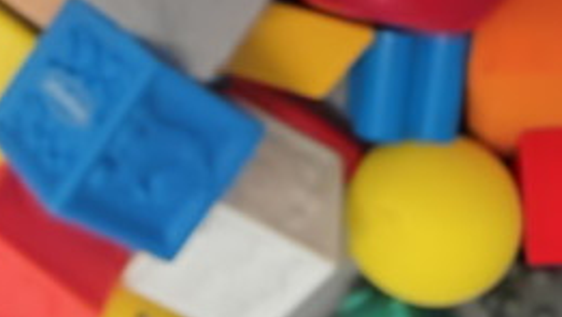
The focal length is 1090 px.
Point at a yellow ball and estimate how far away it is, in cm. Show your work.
Position in the image: (436, 218)
Endpoints: (350, 230), (520, 218)
Size in the image = sqrt((520 - 350)^2 + (230 - 218)^2) = 170 px
True size ≈ 5.8 cm
Distance from the camera = focal length * true size / size in the image = 1090 * 5.8 / 170 = 37.2 cm
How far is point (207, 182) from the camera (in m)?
0.337
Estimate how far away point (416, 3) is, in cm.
32.3
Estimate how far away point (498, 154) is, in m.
0.401
